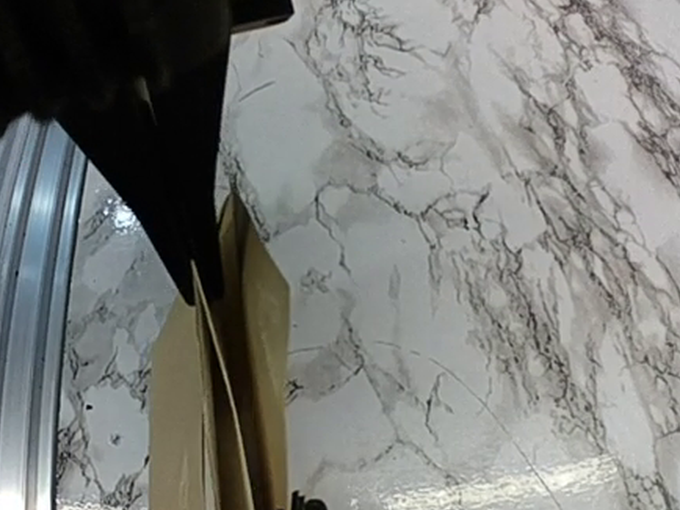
Estimate depth: pixel [594, 148].
317mm
How far is pixel [527, 233] away from pixel [651, 410]?
118mm
How far off is pixel [594, 148] from pixel [226, 259]?
267mm
